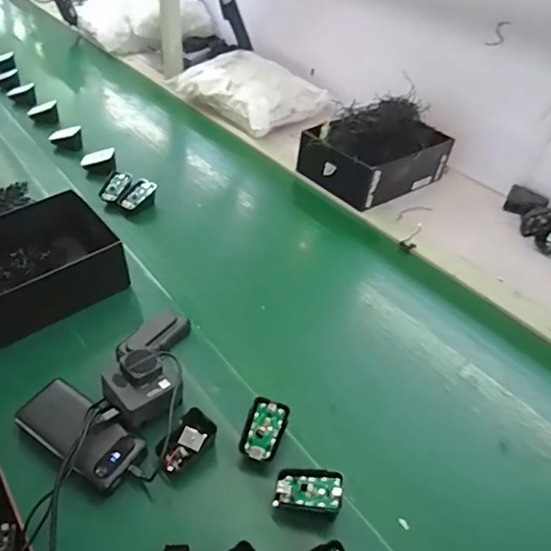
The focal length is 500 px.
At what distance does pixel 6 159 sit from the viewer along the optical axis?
1.062 m

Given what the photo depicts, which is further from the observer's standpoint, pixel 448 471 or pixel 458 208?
pixel 458 208

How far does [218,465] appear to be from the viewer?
1.856 feet

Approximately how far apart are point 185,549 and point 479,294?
58.6cm

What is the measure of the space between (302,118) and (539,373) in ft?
2.460

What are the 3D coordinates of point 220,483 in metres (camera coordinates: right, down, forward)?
(-0.063, 0.236, 0.553)

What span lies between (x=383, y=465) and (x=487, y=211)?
0.573 m

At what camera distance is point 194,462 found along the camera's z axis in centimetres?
56.2

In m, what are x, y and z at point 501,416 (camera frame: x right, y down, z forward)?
(0.270, 0.173, 0.641)

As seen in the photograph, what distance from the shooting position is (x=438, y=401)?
66.1cm

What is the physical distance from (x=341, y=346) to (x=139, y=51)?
1.273 metres

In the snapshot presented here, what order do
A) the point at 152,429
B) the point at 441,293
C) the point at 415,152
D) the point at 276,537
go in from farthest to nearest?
the point at 415,152
the point at 441,293
the point at 152,429
the point at 276,537

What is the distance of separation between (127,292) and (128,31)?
1.133 m

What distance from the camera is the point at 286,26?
1364 millimetres

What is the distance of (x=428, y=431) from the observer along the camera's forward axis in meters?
0.646

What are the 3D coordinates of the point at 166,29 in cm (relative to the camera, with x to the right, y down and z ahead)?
(-28.4, -62.9, 128.7)

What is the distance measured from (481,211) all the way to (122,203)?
0.674 metres

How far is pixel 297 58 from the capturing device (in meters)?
1.387

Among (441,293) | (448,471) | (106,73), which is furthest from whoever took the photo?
(106,73)

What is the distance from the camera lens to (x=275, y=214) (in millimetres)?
1213

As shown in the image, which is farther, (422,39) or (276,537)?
(422,39)

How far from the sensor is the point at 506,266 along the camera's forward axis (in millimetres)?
888
